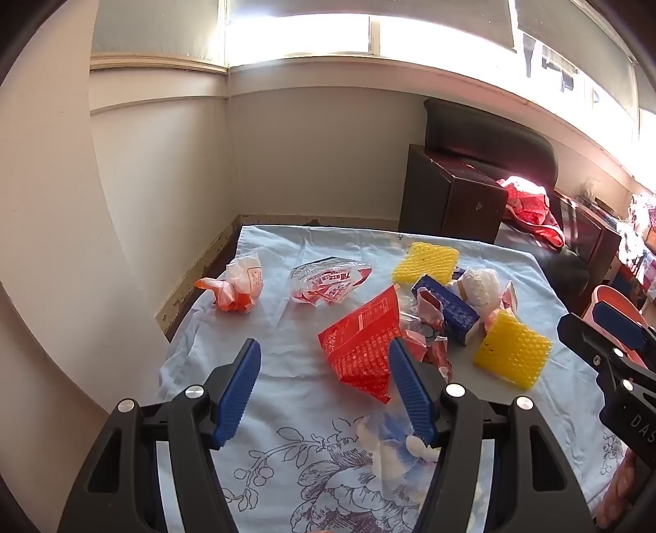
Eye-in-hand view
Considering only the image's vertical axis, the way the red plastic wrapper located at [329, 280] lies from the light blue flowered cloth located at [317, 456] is up.
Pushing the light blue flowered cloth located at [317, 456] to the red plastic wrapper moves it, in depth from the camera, farther
